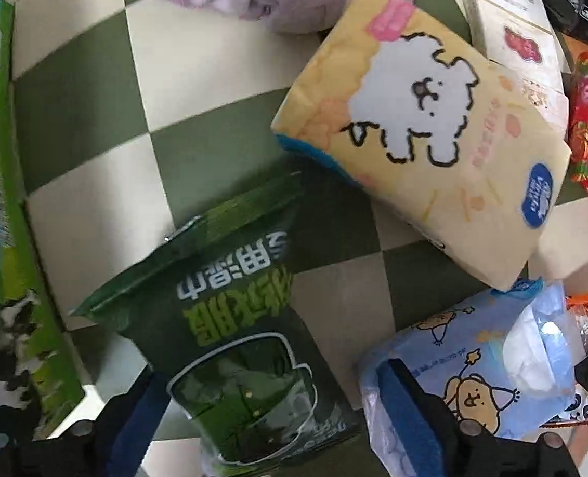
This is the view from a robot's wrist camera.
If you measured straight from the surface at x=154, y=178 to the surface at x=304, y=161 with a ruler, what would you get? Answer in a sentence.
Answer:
My estimate is 6.0 cm.
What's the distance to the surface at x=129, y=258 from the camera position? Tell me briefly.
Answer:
About 12.3 cm.
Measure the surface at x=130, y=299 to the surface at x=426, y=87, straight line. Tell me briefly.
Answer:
10.3 cm or so.
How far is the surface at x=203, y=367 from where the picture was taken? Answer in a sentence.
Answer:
Its depth is about 8.6 cm.
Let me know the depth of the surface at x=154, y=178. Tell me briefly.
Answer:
12.0 cm or so.
